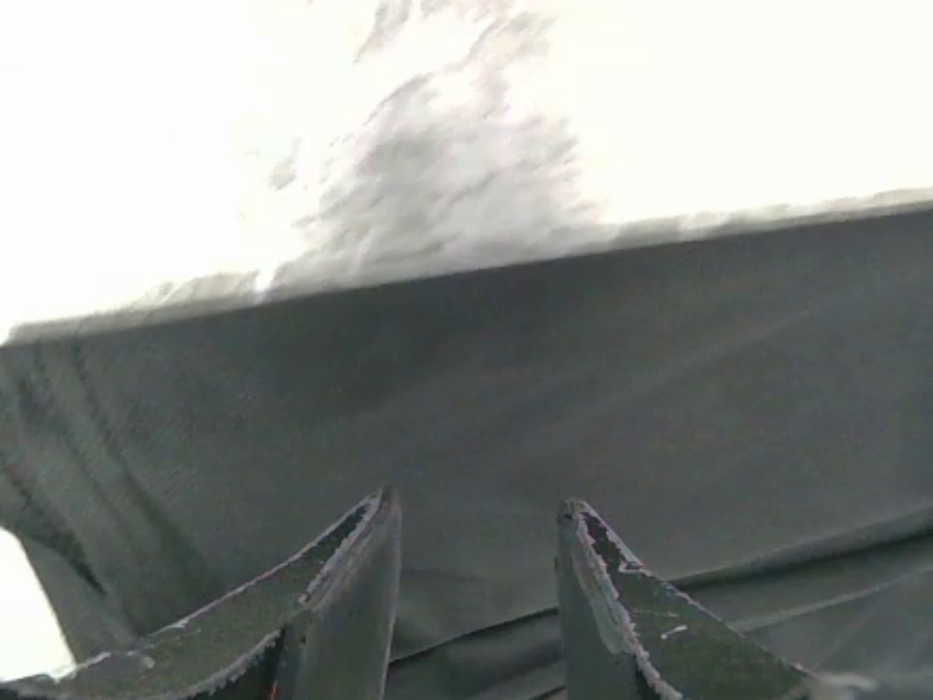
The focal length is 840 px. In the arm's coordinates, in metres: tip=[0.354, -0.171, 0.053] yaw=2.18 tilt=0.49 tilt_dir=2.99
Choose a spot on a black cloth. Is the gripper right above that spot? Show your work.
Black cloth: at (899, 434)
Going straight down, the gripper lands at: (420, 408)
Error right in the picture ≈ 0.131 m
Error up in the picture ≈ -0.028 m
Picture right, in the arm's axes = (cos(yaw), sin(yaw)) = (cos(2.18), sin(2.18)) = (-0.572, 0.820)
Picture up, in the arm's axes = (-sin(yaw), cos(yaw)) = (-0.820, -0.572)
Move = error right × picture right + error up × picture up = 0.131 × (-0.572, 0.820) + (-0.028) × (-0.820, -0.572) = (-0.052, 0.123) m
New position = tip + move = (0.354, -0.171) + (-0.052, 0.123) = (0.302, -0.048) m
Distance to move = √((-0.052)² + 0.123²) = 0.134 m
Lined up (within 0.02 m)? 0.134 ≥ 0.02, so no
